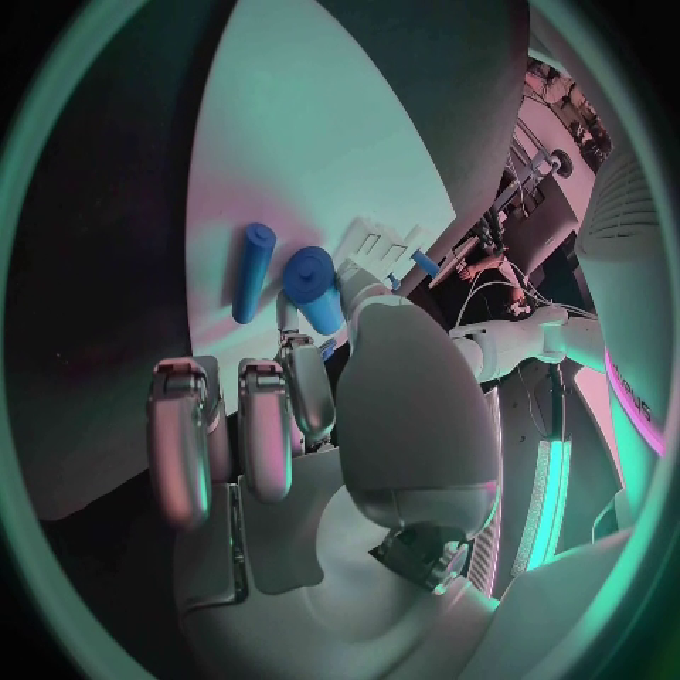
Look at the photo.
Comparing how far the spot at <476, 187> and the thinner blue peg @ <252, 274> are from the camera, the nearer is the thinner blue peg @ <252, 274>.
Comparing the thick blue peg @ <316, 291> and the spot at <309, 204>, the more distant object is the thick blue peg @ <316, 291>.
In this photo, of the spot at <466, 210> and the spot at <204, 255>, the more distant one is the spot at <466, 210>.
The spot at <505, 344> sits 12.8in from the camera.
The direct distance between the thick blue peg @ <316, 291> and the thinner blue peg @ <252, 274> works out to 1.8in.
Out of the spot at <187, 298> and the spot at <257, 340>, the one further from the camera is the spot at <257, 340>.
